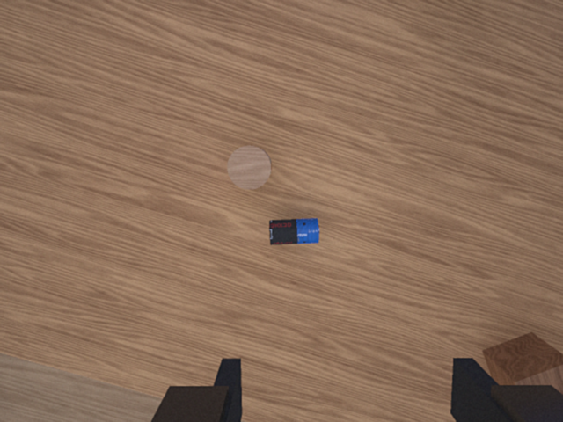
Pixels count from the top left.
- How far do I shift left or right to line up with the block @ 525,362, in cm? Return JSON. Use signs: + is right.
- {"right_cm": 22.7}
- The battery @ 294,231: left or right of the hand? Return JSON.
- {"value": "left"}
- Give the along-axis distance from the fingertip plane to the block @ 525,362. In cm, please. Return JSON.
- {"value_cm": 24.2}
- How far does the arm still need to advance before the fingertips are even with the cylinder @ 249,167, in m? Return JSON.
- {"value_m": 0.223}
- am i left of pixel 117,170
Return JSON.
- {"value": false}
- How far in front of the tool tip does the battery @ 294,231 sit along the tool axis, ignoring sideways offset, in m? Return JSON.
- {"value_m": 0.247}
